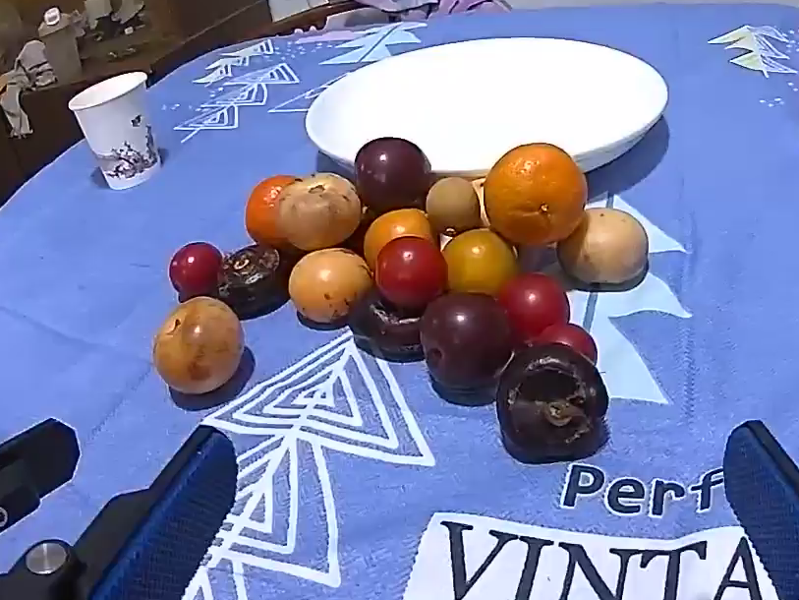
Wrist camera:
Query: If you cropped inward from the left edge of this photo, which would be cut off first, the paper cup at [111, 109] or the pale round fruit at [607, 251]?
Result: The paper cup
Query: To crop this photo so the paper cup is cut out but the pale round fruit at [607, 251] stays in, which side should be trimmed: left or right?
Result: Left
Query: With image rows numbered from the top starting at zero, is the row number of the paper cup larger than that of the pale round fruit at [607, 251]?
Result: No
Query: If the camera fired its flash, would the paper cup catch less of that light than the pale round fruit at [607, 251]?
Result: Yes
